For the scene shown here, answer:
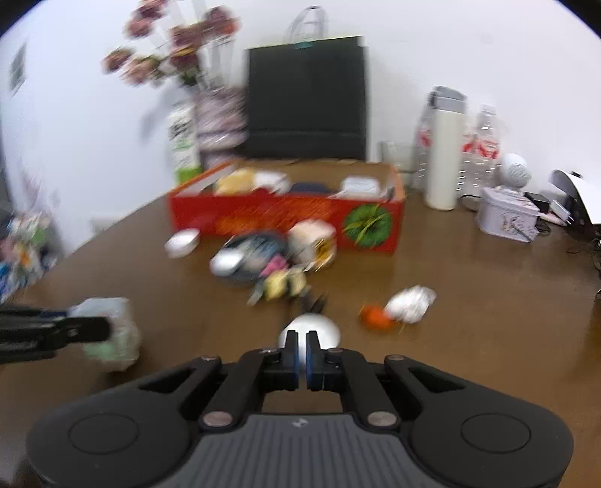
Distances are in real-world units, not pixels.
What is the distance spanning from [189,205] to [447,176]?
427 mm

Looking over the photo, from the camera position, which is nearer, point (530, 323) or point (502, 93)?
point (530, 323)

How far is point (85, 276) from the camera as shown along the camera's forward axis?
316 millimetres

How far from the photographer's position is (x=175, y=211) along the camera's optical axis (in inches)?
14.52

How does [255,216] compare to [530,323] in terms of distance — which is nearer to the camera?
[530,323]

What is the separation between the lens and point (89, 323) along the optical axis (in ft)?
0.471

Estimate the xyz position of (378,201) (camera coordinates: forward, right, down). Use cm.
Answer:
(29.5, 8.7, -8.0)

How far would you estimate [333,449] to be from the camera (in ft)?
0.153

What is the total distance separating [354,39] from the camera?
0.362 m

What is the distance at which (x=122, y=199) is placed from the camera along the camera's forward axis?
91.7cm

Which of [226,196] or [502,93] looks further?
[502,93]

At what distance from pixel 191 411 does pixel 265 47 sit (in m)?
0.623

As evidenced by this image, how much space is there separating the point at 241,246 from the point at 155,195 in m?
0.714

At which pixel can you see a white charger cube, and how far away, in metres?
(314, 240), 0.288 metres

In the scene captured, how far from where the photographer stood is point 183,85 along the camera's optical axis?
48.8 cm

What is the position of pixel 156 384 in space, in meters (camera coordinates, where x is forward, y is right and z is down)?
(0.069, -0.042, 0.033)

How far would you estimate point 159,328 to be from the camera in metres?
0.233

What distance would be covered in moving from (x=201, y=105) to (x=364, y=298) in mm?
543

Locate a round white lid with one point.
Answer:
[316,329]
